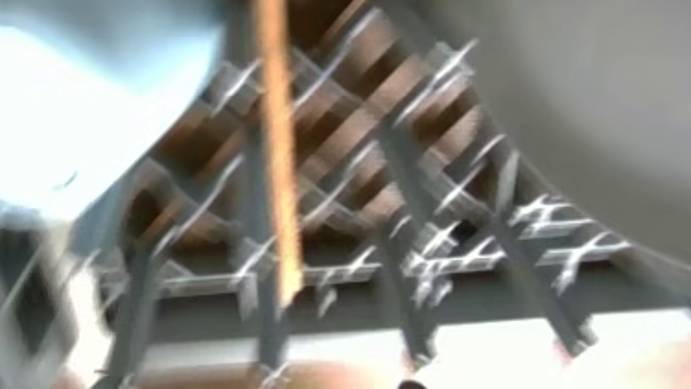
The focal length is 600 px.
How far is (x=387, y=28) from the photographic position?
234 millimetres

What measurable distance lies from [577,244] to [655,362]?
12.8 cm

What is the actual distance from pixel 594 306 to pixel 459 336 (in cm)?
6.0

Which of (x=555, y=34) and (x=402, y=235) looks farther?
(x=402, y=235)

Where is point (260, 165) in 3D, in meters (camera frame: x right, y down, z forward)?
(-0.031, -0.011, 0.217)

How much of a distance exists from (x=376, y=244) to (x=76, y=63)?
0.174 meters

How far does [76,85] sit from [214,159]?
12.7 cm

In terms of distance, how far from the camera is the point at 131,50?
5.57 inches

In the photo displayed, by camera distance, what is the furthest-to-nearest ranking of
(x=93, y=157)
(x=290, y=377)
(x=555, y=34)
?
(x=290, y=377), (x=555, y=34), (x=93, y=157)

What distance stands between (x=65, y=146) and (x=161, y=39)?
0.135 feet

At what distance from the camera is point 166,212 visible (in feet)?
0.853

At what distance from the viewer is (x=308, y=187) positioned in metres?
0.265

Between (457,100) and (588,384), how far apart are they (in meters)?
0.207

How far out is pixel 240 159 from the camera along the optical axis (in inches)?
9.35

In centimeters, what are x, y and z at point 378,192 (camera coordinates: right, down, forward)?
(1.3, -0.1, 27.0)

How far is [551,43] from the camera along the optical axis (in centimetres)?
22.3

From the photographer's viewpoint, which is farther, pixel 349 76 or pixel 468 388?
pixel 468 388

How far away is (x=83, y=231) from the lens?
0.180 meters

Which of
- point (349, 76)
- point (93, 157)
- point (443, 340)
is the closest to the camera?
point (93, 157)

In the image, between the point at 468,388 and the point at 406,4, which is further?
the point at 468,388

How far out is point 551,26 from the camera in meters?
0.222

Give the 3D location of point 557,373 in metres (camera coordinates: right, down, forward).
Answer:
(0.117, 0.101, 0.359)

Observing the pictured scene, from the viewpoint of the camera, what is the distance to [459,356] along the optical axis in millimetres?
343
